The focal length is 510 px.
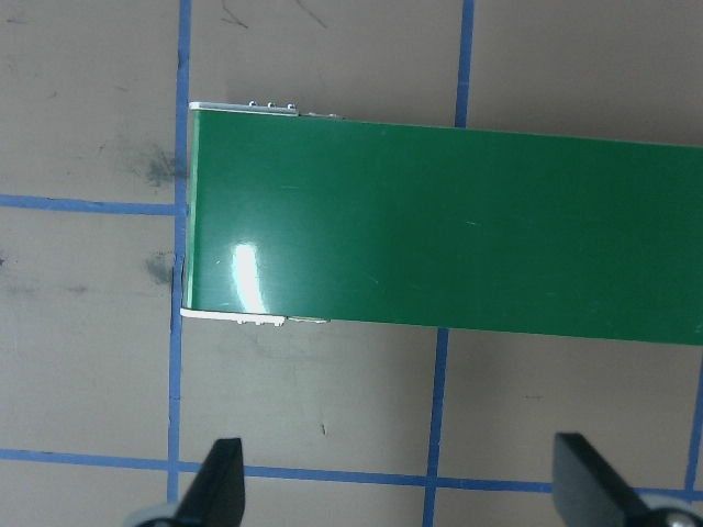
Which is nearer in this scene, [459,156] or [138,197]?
[459,156]

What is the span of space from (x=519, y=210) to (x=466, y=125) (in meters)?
0.10

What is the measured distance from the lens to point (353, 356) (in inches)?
18.13

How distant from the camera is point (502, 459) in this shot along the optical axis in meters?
0.47

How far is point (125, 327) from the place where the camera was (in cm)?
45.9

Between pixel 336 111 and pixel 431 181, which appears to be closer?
pixel 431 181

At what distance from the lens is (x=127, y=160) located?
1.463 feet

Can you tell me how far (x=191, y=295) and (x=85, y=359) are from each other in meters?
0.16

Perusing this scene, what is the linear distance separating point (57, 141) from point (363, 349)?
1.072 ft

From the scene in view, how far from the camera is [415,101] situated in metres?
0.44

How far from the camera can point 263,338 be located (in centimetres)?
46.0

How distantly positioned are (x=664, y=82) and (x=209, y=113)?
38.2cm

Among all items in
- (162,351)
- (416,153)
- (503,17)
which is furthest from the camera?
(162,351)

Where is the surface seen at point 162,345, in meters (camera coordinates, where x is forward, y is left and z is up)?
(0.461, 0.178, -0.077)

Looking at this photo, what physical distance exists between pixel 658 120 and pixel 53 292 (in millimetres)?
557

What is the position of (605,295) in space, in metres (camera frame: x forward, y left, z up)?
(0.385, -0.188, -0.027)

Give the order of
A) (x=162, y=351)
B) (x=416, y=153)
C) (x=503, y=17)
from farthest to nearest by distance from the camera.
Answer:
(x=162, y=351) > (x=503, y=17) > (x=416, y=153)

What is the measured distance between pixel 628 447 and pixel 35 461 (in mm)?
551

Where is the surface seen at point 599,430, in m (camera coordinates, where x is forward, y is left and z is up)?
(0.466, -0.222, -0.157)

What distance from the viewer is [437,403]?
464 mm

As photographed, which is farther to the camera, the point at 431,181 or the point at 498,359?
the point at 498,359

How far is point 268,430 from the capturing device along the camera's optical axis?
468 millimetres

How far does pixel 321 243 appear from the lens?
1.255ft
